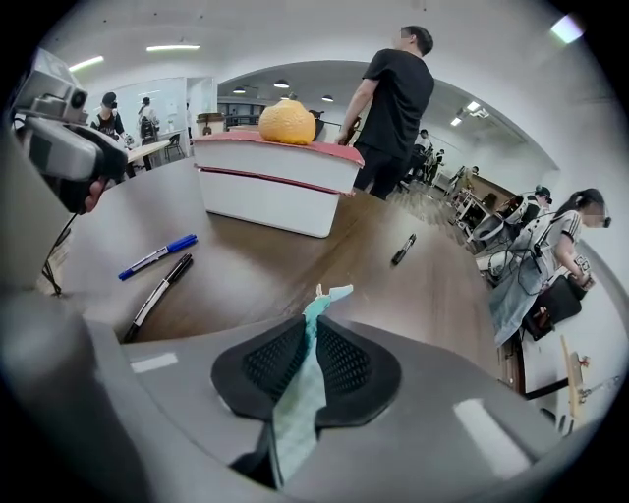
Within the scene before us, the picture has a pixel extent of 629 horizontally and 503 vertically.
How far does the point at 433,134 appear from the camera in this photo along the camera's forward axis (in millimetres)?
3545

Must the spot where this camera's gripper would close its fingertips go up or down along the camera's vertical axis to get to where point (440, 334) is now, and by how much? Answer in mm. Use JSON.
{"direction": "down", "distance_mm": 75}

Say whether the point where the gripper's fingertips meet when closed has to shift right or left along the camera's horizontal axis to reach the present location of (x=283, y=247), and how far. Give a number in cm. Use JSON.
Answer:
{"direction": "left", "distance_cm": 4.1}

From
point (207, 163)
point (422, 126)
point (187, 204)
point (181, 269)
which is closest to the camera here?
point (181, 269)

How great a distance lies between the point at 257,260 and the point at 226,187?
0.141 metres

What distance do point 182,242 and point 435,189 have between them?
6.979 meters

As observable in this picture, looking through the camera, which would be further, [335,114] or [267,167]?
[335,114]

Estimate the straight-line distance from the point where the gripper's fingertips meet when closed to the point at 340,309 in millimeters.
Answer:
80

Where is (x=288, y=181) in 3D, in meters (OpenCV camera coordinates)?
(-0.037, -0.096, 0.204)

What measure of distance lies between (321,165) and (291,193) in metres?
0.062

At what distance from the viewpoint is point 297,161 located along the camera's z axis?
0.182m

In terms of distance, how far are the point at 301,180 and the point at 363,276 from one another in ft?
0.554

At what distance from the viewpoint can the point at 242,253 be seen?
0.206m

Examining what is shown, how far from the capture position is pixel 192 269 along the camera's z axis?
0.169 m

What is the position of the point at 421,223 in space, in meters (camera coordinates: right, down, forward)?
(0.338, -0.073, 0.404)

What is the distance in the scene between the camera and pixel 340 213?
339 mm

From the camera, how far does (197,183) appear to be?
13.82 inches

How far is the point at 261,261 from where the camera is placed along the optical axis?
0.204m

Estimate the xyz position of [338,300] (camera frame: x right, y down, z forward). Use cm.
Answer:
(3.2, 6.8, 18.1)

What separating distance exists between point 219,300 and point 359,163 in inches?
9.40

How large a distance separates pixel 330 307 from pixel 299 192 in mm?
167

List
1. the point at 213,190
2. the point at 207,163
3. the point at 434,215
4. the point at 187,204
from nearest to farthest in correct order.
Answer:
the point at 207,163 < the point at 213,190 < the point at 187,204 < the point at 434,215

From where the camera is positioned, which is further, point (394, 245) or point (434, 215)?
point (434, 215)

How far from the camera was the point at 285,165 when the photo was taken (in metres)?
0.188

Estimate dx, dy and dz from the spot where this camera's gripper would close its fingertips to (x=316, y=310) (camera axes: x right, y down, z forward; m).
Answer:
(0.010, 0.005, 0.020)

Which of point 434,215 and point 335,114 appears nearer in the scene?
point 434,215

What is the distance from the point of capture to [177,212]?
0.247 metres
